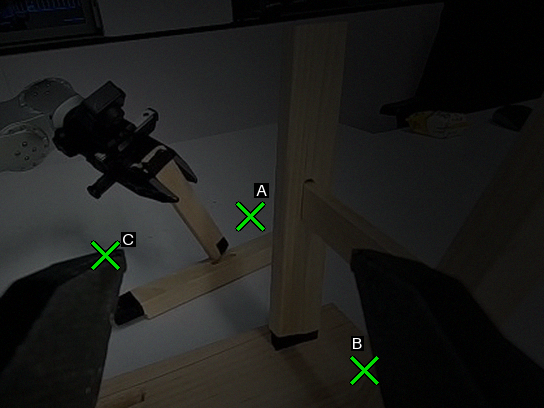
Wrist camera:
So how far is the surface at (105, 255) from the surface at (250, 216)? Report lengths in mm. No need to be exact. about 448 mm
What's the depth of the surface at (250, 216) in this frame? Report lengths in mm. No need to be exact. about 541 mm
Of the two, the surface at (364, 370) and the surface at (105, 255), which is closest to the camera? the surface at (105, 255)
